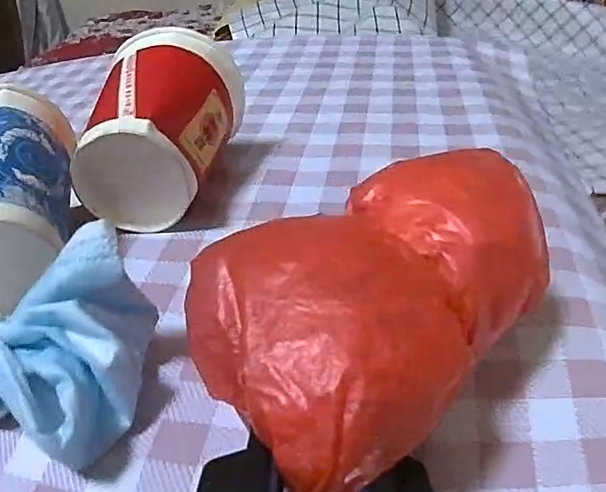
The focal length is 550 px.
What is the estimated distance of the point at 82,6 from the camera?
7.083 feet

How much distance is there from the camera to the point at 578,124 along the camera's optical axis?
0.832 m

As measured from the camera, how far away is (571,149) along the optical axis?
0.748 meters

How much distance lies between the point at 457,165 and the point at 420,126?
0.172 meters

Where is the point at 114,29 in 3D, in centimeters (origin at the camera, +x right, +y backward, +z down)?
(-68.4, -178.9, -79.4)

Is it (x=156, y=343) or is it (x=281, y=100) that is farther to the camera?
(x=281, y=100)

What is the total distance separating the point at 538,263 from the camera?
12.8 cm

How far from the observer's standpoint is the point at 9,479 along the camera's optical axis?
0.128m

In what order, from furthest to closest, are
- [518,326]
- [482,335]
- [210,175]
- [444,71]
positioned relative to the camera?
[444,71], [210,175], [518,326], [482,335]

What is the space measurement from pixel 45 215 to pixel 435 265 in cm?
13.3

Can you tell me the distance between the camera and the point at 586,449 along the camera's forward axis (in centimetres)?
12.3

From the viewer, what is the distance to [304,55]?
42.4 centimetres

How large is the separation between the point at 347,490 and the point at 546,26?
4.640 ft

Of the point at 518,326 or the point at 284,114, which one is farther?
the point at 284,114

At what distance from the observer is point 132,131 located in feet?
0.652

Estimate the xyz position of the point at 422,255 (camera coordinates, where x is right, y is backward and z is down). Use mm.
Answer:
(25, -114, 2)

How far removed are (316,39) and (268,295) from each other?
1.337ft

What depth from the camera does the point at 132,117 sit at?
7.98 inches

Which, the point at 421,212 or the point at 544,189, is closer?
the point at 421,212

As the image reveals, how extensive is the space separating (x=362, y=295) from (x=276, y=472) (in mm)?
35

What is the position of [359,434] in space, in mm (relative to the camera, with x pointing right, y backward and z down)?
(9, -86, 31)

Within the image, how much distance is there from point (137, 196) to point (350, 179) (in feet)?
0.315

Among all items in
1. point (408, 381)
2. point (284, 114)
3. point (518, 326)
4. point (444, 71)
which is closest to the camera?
point (408, 381)
